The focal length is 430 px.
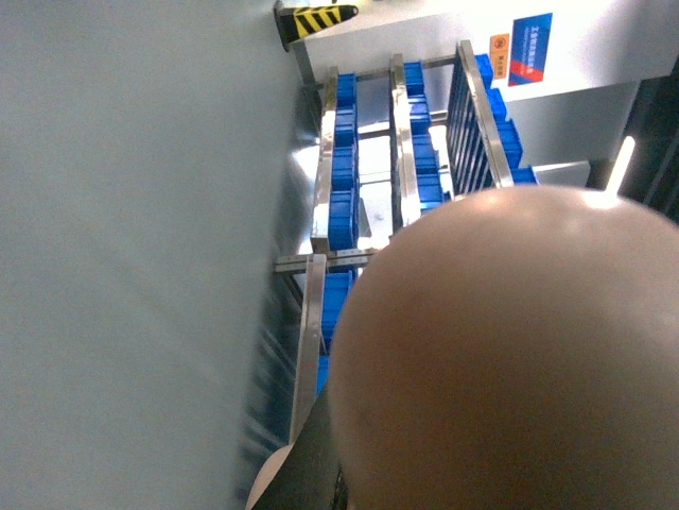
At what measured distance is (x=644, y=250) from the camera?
0.07 metres

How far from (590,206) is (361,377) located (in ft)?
0.16

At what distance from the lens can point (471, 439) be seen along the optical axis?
0.06m

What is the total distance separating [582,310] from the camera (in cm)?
6.2

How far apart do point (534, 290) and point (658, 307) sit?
17 millimetres

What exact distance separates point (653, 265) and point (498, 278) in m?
0.02

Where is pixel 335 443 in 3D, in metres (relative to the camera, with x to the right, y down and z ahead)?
(-0.003, 0.032, 0.076)

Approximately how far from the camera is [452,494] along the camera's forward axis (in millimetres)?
61

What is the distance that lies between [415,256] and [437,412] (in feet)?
0.09

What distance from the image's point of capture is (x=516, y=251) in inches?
2.68

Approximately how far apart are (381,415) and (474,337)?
0.065 ft

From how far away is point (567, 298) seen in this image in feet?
0.21

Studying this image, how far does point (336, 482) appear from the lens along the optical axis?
0.233ft

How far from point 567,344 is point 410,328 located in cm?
2.3

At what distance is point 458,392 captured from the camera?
6.2cm

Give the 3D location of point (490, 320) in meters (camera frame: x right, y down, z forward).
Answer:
(0.021, 0.008, 0.064)

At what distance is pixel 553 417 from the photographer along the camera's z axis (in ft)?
0.19

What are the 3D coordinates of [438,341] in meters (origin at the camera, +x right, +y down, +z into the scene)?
(0.014, 0.012, 0.066)
